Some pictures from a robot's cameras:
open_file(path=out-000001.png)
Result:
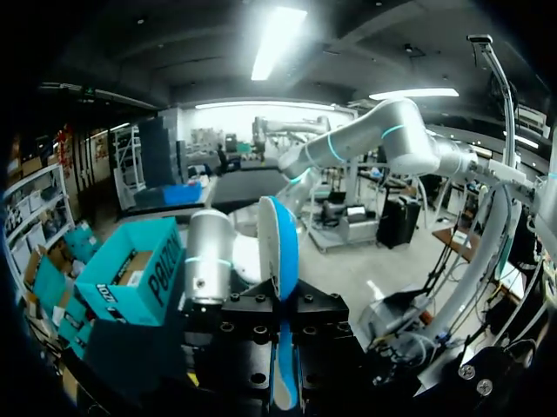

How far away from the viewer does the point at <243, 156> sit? approx. 3.82 m
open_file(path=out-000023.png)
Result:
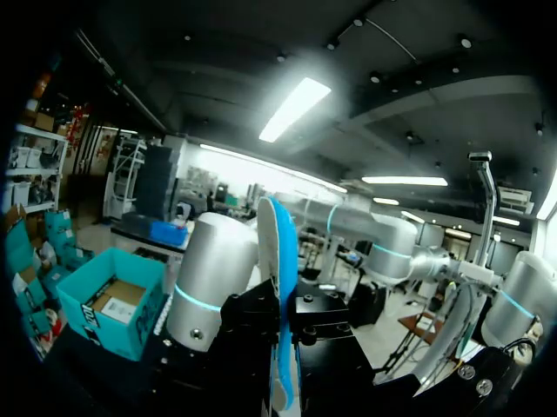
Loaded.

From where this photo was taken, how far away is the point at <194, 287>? approx. 0.19 m
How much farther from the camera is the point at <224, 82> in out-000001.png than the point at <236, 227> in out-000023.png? 3.52 m
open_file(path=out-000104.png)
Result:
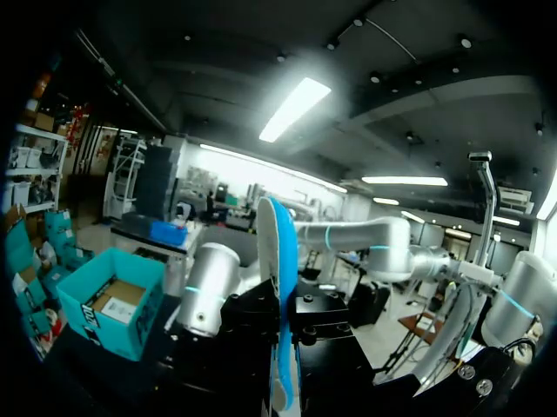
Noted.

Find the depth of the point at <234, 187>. approx. 4.77 m
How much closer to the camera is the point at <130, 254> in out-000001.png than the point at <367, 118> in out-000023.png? 1.61 m
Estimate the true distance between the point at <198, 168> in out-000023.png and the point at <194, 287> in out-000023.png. approx. 5.04 m
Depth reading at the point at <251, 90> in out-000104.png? approx. 2.60 m
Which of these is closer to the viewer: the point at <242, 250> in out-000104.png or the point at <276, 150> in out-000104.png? the point at <242, 250> in out-000104.png
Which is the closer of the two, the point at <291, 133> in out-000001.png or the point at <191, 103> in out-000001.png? the point at <291, 133> in out-000001.png
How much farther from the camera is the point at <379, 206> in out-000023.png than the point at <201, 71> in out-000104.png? 3.35 m
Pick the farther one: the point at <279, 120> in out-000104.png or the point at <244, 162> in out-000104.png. the point at <244, 162> in out-000104.png
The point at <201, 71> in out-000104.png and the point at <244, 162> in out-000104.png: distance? approx. 2.94 m
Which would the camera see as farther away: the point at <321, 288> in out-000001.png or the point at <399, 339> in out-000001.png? the point at <321, 288> in out-000001.png
